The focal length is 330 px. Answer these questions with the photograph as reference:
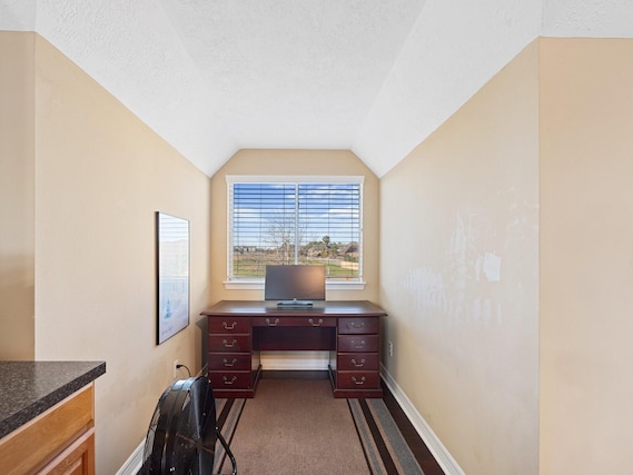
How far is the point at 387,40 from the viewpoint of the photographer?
1.85m

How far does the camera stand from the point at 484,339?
5.54 feet

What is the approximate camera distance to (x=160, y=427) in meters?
1.07

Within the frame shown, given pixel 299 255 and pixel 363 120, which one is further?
pixel 299 255

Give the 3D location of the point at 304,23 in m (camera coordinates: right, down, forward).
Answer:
(-0.07, -1.10, 1.70)

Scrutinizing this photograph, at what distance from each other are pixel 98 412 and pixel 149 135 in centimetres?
167

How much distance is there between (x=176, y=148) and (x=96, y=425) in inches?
77.8

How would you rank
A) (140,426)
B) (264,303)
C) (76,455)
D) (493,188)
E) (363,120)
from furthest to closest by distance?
(264,303) → (363,120) → (140,426) → (493,188) → (76,455)

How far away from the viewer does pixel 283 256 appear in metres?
3.92

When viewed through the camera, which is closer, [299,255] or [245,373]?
[245,373]

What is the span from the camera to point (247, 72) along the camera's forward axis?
2.16 m

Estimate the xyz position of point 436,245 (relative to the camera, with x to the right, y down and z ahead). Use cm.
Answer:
(82, 5, 231)

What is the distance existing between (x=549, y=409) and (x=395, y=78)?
1944mm

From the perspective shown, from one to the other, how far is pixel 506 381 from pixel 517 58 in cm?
138

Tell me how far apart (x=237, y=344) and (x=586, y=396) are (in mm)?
2529

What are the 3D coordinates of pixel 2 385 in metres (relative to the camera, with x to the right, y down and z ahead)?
(-0.92, 0.43, 0.92)

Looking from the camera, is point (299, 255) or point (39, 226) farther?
point (299, 255)

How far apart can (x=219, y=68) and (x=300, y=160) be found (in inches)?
72.1

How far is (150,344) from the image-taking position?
7.22 feet

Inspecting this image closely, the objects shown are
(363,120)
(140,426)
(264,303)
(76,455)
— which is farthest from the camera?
(264,303)

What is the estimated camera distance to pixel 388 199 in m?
3.53

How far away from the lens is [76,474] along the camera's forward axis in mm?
990

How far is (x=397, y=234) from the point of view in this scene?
3.20m
